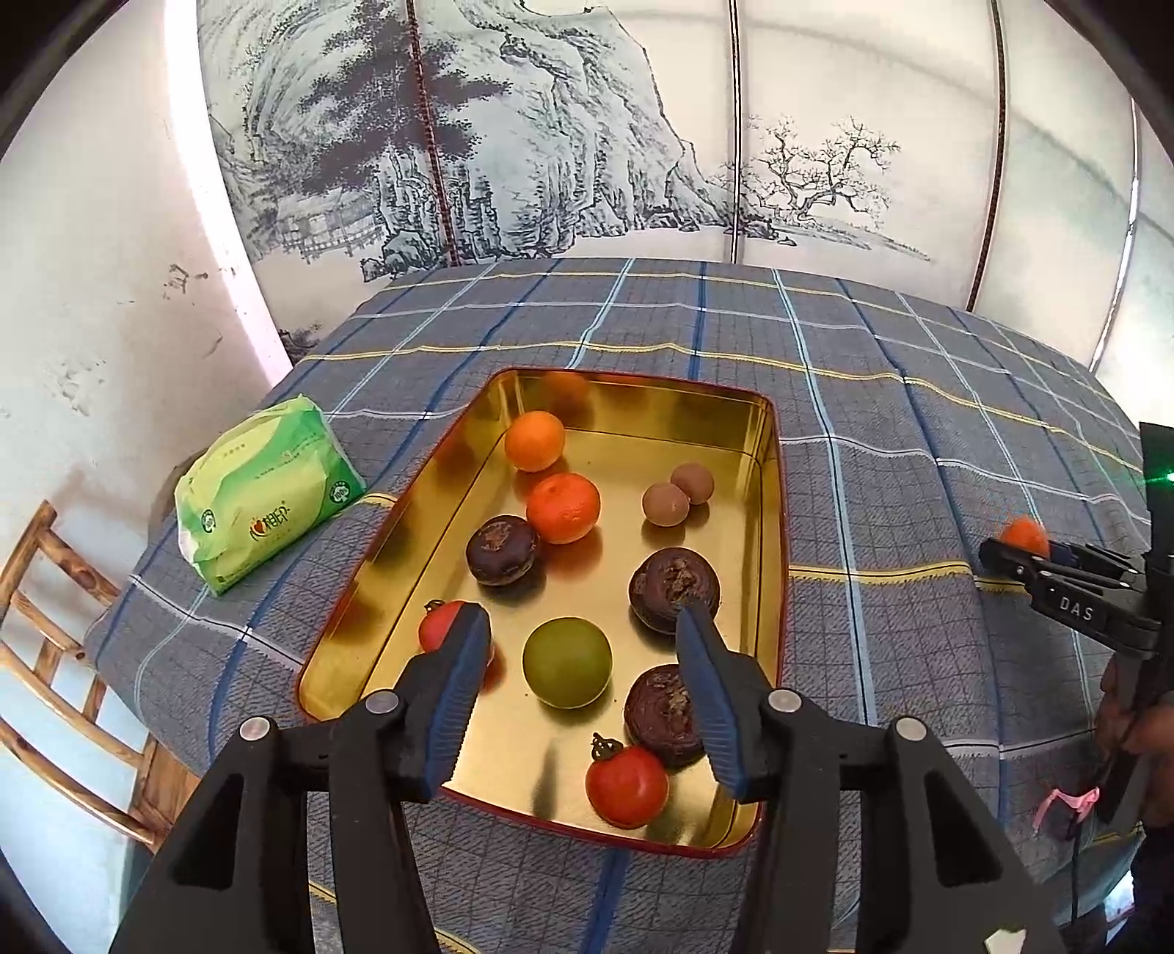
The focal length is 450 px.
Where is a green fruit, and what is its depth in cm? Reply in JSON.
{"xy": [567, 663], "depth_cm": 16.7}
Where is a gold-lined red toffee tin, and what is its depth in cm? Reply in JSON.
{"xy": [773, 470], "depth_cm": 21.9}
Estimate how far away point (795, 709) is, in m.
0.07
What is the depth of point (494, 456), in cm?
29.5
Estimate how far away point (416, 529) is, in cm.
22.4
